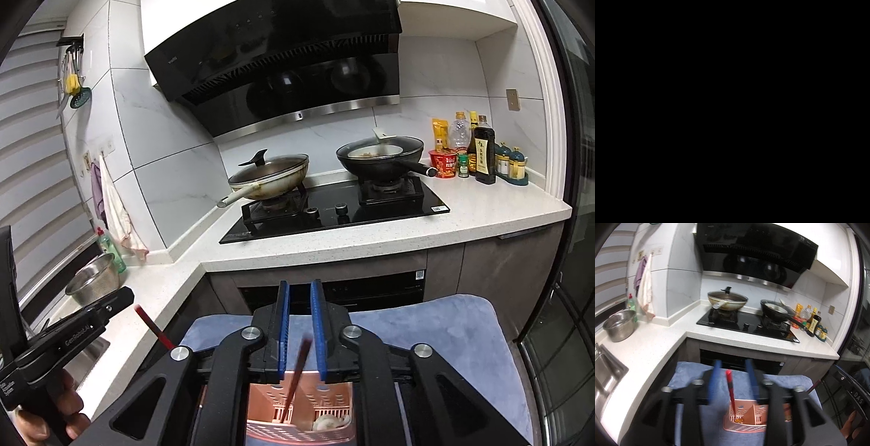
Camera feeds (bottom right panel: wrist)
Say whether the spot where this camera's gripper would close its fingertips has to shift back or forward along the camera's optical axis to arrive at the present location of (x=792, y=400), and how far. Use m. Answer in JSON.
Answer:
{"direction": "back", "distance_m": 0.071}

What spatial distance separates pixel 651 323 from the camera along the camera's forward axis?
57.0 cm

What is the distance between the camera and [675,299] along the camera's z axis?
603mm

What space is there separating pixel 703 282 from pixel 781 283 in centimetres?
77.6

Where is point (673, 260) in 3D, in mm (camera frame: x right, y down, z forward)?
(-343, -427, 426)

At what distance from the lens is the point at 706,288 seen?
1015 millimetres

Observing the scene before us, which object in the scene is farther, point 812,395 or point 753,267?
point 753,267

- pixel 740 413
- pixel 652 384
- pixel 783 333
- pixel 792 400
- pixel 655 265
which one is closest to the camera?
pixel 792 400

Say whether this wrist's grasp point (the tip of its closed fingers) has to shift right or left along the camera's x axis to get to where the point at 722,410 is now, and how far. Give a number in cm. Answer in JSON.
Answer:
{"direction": "left", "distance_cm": 3.5}

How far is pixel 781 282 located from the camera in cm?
83.6

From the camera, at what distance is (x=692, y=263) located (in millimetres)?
660

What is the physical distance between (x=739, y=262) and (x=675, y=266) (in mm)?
529

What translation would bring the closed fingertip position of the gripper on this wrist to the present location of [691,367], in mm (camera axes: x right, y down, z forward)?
(-184, 111, 296)

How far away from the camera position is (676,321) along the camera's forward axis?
65.1 cm

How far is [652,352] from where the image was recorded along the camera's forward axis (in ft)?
1.218

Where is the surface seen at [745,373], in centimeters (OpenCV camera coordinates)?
(5.8, 17.6, 45.3)

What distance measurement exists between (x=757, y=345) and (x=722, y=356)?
23.8 centimetres

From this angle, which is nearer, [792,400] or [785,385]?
[792,400]

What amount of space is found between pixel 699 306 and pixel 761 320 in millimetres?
624

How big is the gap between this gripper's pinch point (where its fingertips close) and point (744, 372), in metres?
0.358

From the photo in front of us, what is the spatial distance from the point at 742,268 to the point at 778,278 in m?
0.337

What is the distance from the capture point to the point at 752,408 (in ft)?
0.720

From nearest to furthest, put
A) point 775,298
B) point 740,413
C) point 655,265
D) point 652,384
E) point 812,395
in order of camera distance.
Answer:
point 740,413, point 652,384, point 812,395, point 655,265, point 775,298

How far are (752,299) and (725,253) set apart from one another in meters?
0.541

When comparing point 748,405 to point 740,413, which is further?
point 740,413

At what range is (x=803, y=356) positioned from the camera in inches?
24.18

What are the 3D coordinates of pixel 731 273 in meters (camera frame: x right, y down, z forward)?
(-0.007, -0.554, 0.859)
